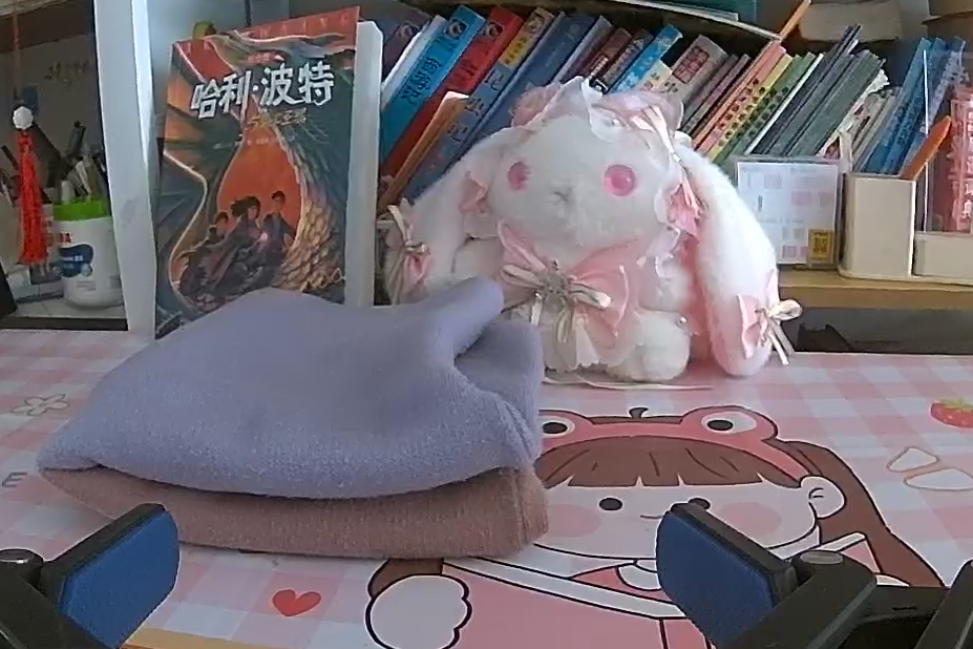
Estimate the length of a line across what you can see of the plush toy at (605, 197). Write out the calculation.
Physical span ≈ 15.9 cm
Edge pixels: (574, 368), (625, 94)
Span in the image = √((625 − 574)² + (368 − 94)²) = 279 px
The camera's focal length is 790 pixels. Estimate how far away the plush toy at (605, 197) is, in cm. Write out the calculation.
Depth = focal length × physical span / span in the image = 790 × 15.9 / 279 = 45.0 cm
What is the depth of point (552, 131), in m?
0.436
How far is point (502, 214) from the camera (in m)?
0.458
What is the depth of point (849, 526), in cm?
26.6
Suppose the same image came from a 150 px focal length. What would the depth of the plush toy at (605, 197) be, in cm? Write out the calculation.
Depth = focal length × physical span / span in the image = 150 × 15.9 / 279 = 8.5 cm
